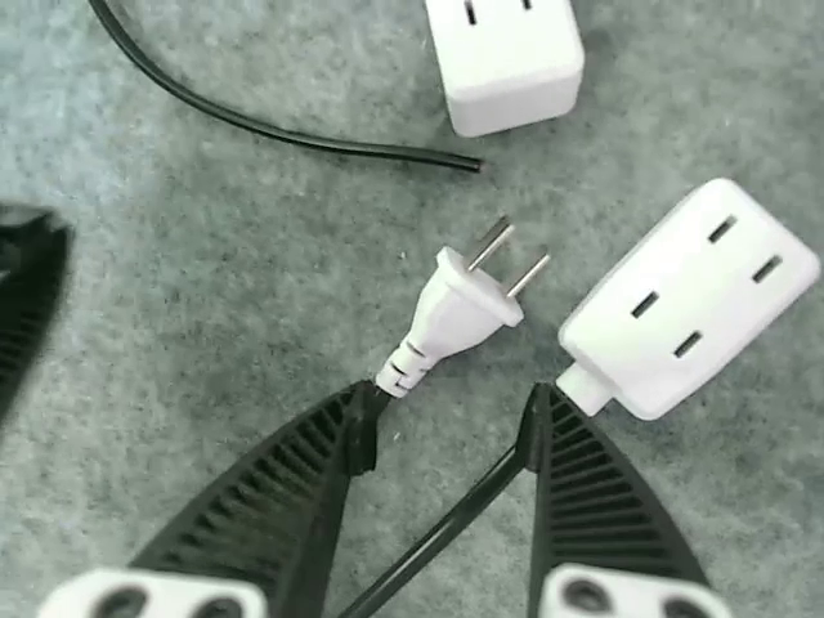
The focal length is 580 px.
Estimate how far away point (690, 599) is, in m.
0.076
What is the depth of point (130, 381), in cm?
18.7
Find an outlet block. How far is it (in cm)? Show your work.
Pixel: (688, 303)
Edge pixels: (624, 255), (727, 364)
Size in pixels = √((727 - 624)² + (364 - 255)²) = 150 px
Physical size ≈ 3.3 cm
Distance from the camera = focal length × physical size / size in pixels = 580 × 3.3 / 150 = 12.8 cm
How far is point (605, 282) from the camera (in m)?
0.138
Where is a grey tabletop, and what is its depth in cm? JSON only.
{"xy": [192, 245], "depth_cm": 18.7}
